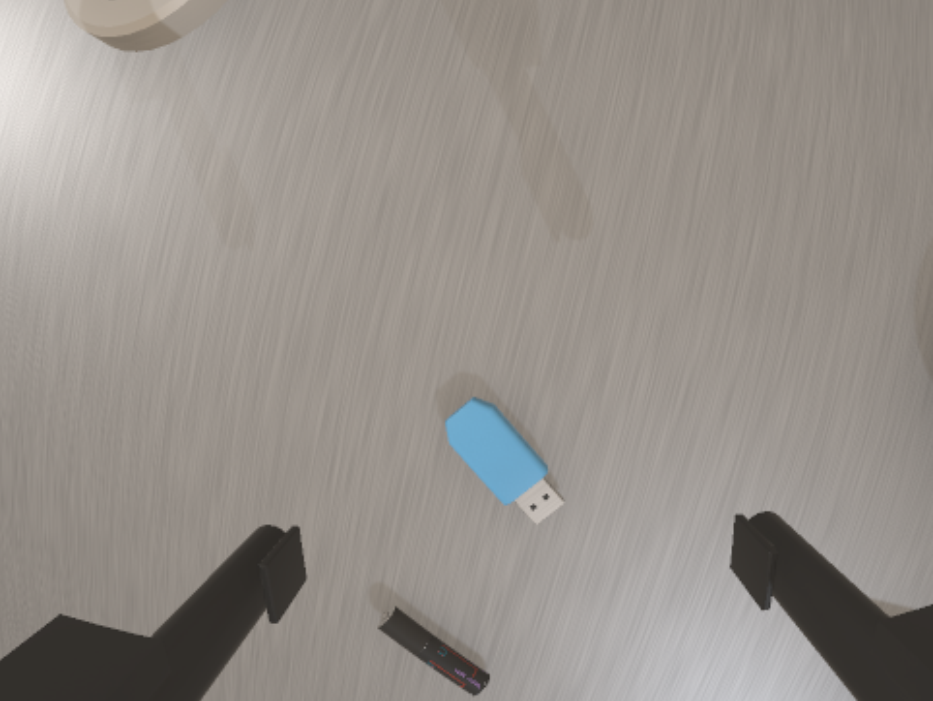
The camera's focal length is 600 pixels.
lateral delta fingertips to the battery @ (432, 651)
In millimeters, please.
Close to 29 mm left.

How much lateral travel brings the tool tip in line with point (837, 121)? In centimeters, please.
11.7 cm right, roughly.

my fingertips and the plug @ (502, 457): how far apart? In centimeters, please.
6.3 cm, roughly.

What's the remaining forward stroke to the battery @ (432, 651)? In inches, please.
About 2.4 in along the axis.

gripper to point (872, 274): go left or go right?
right

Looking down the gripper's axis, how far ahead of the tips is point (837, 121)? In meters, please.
0.074 m in the pointing direction.

